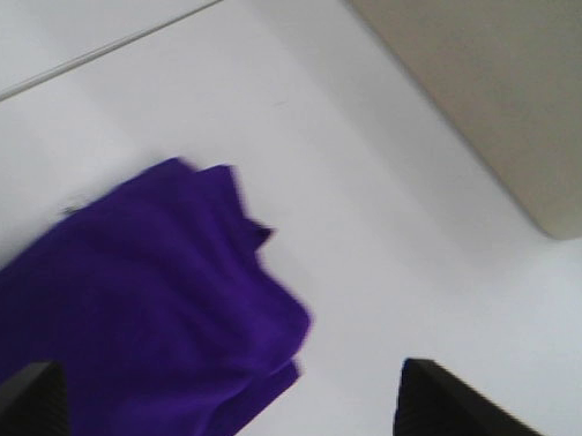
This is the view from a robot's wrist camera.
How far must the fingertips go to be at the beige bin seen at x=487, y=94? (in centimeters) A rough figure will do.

41 centimeters away.

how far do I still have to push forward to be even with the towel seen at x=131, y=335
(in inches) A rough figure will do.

It's 6 inches.

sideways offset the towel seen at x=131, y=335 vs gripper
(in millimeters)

It's 50 millimeters to the left.

